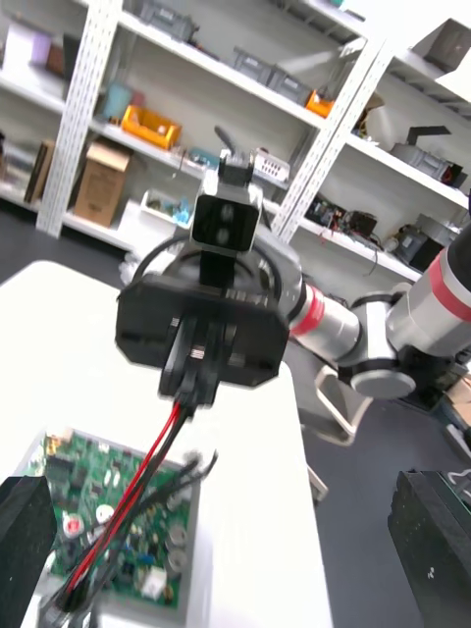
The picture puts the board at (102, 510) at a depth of 0.4 meters.
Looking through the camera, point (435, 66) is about 2.1 meters away.
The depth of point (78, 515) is 0.4 meters.
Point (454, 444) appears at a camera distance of 2.7 meters.
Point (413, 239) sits 2.9 meters from the camera.
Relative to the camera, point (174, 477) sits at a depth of 0.4 meters.
